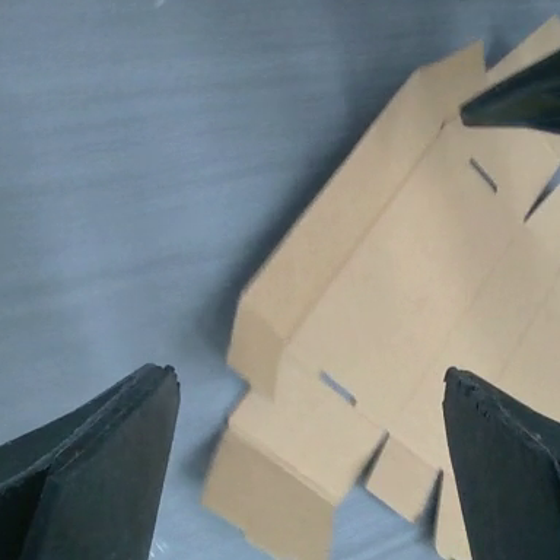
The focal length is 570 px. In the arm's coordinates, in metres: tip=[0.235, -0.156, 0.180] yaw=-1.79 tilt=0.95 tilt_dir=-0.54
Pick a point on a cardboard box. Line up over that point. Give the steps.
Cardboard box: at (419, 269)
Where the gripper would land: (180, 345)
Error right in the image ≈ 0.148 m
Error up in the image ≈ 0.045 m
Image right, in the arm's axes = (cos(yaw), sin(yaw)) = (cos(-1.79), sin(-1.79)) = (-0.217, -0.976)
Image up, in the arm's axes = (-sin(yaw), cos(yaw)) = (0.976, -0.217)
Move = error right × image right + error up × image up = 0.148 × (-0.217, -0.976) + 0.045 × (0.976, -0.217) = (0.012, -0.154) m
New position = tip + move = (0.235, -0.156) + (0.012, -0.154) = (0.247, -0.310) m
Length of the move = √(0.012² + (-0.154)²) = 0.154 m
Lined up before the move (within 0.02 m)? 0.154 ≥ 0.02, so no
